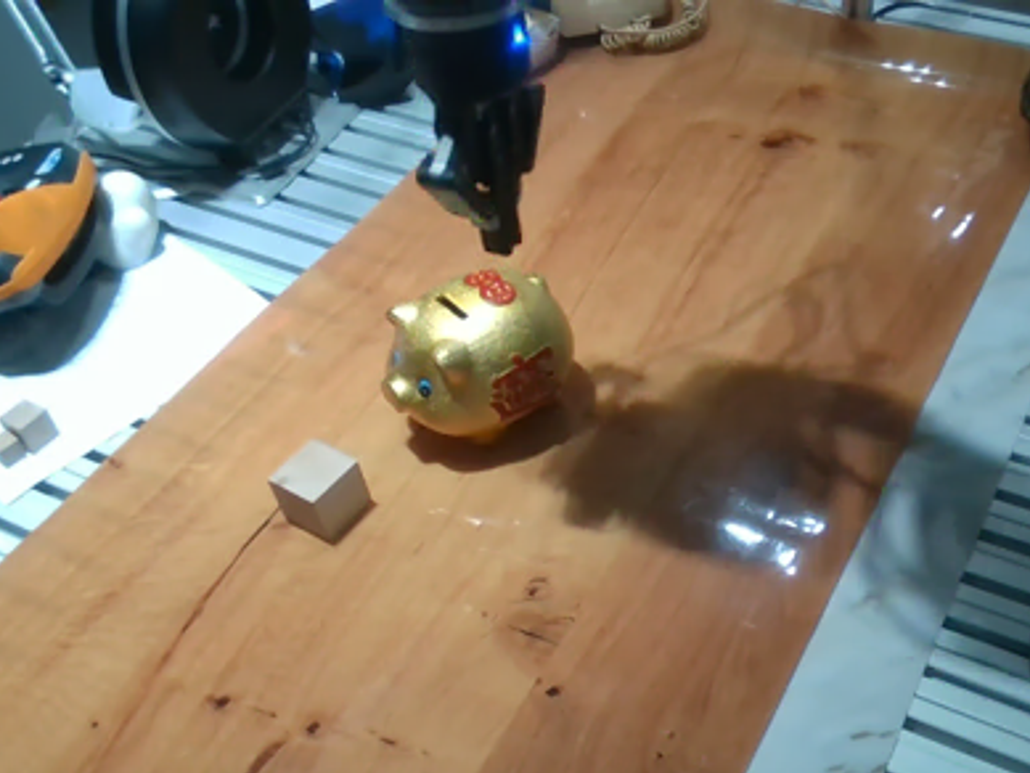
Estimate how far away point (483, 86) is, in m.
0.727
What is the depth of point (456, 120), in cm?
74.1
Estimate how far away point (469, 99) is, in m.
0.732
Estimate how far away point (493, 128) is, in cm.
75.9
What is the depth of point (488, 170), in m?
0.780
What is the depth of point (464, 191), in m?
0.760
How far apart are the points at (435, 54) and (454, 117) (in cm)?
4.0
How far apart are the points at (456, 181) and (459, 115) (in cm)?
3.9
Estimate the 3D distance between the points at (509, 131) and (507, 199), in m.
0.059
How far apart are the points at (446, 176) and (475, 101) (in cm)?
5.0
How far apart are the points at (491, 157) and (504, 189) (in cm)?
6.1
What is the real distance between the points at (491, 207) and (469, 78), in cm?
9.7
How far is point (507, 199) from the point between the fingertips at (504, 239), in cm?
2.8
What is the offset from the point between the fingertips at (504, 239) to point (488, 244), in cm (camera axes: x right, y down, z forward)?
-0.7, 0.9, -2.7
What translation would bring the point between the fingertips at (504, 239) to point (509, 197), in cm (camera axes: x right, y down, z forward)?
0.5, -2.7, -1.3
